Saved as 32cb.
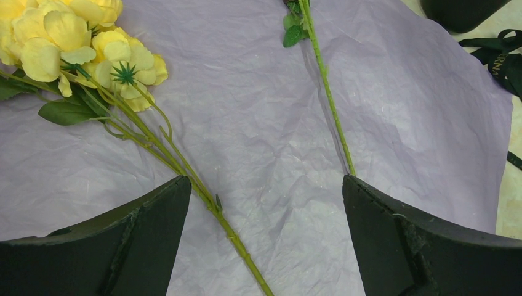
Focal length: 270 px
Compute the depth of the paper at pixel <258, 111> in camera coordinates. 27.5cm
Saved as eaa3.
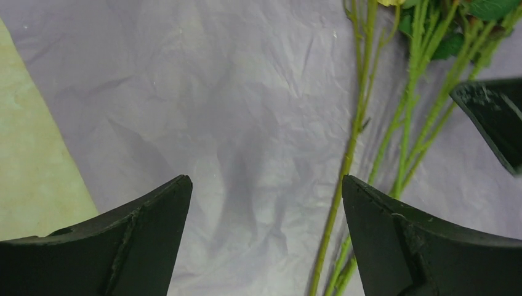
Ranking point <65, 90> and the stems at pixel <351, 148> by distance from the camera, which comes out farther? the stems at pixel <351, 148>
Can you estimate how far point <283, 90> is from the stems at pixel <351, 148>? 8.3cm
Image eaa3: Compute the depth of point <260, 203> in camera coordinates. 23.0cm
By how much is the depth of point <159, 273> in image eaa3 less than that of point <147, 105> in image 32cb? 13.7cm
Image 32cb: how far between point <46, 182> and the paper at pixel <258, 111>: 19.2cm
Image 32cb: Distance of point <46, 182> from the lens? 21.0cm
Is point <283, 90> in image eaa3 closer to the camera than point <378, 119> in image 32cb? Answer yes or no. yes
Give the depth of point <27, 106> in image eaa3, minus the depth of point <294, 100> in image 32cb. -9.2cm
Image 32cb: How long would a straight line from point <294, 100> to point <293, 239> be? 14.2cm
